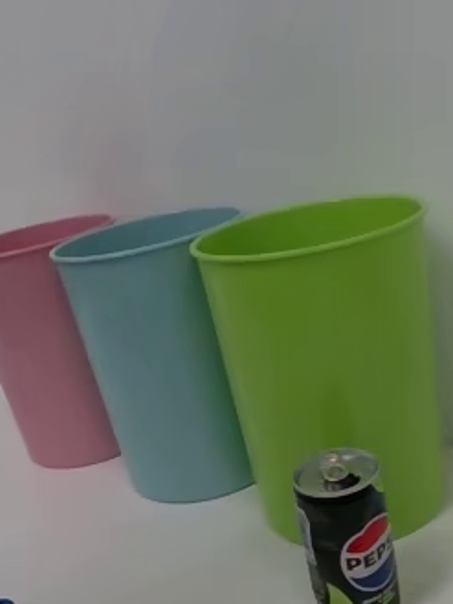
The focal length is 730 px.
1. What's the distance from my viewpoint to the point at (265, 85)?
a: 101.3 centimeters b: 61.3 centimeters
b
2. Do you think the light blue bin at (165, 355) or the point at (48, 246) is closer to the camera?
a: the light blue bin at (165, 355) b: the point at (48, 246)
a
3. Who's farther from the camera here, the can at (349, 542) or the point at (55, 39)?
a: the can at (349, 542) b: the point at (55, 39)
b
4. Not the pixel distance, the real one: how far is the can at (349, 542) from the light blue bin at (165, 355)?
a: 11.7 centimeters b: 23.5 centimeters c: 5.9 centimeters
b
5. How far from the camera would you say the point at (76, 290) is?
a: 30.6 centimeters b: 8.4 centimeters c: 58.6 centimeters d: 16.0 centimeters
c
6. From the camera, how far is the point at (94, 559)?
a: 25.3 centimeters b: 56.0 centimeters c: 17.0 centimeters d: 37.6 centimeters
b
